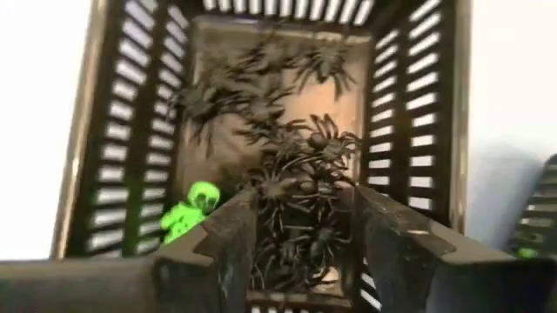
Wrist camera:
Which direction, right or left, gets the green skeleton seen at column 188, row 213 over to the black spider seen at column 324, row 62?
1: left
2: right
2

The black spider seen at column 324, row 62 stays where it is. Does the green skeleton seen at column 188, row 213 need to move up or down in the image to get there?
1: down
2: up
2

